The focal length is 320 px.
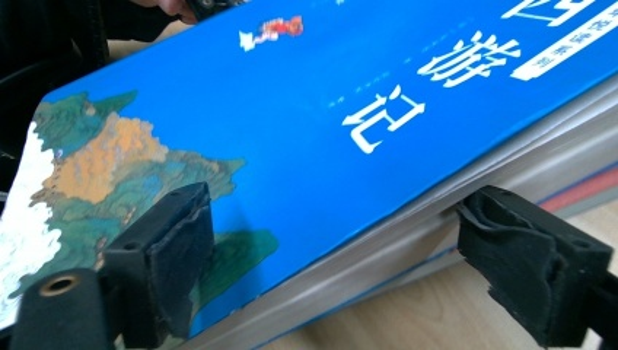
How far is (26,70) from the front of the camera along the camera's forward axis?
0.33m

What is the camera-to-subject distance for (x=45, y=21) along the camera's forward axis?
1.005 ft

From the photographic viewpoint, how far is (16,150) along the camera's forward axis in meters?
0.37

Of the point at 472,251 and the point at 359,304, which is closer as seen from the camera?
the point at 472,251

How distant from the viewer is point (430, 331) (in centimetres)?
16.7

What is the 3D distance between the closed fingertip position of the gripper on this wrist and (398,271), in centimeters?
4.5

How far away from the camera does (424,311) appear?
0.565 feet

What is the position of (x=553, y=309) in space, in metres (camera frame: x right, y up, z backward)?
(0.049, -0.027, -0.064)

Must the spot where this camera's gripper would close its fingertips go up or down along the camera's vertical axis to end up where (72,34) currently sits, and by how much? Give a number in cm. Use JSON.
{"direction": "up", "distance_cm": 15.6}

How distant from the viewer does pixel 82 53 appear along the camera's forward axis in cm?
35.4

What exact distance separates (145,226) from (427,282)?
0.525ft

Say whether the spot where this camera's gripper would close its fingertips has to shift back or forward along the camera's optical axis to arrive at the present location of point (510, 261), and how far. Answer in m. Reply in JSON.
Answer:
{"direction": "back", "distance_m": 0.039}

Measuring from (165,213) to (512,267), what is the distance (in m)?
0.08

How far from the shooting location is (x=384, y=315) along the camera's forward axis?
0.17 metres

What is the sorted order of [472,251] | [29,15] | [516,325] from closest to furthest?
1. [472,251]
2. [516,325]
3. [29,15]

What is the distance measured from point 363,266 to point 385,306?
0.08m

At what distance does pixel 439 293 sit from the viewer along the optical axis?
0.17m

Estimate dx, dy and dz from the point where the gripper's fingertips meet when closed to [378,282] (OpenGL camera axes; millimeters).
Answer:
(19, -37, -16)

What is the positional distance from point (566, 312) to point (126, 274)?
3.42 inches

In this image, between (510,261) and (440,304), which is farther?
(440,304)

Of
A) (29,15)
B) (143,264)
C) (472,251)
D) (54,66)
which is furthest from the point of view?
(54,66)

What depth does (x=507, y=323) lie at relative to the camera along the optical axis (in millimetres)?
162

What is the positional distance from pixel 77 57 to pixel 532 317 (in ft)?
1.50

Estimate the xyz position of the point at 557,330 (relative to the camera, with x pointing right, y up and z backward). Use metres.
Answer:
(0.051, -0.032, -0.064)

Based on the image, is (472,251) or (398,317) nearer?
(472,251)

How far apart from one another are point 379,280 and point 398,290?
62mm

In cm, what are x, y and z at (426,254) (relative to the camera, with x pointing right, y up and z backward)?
(4.4, -3.0, -11.9)
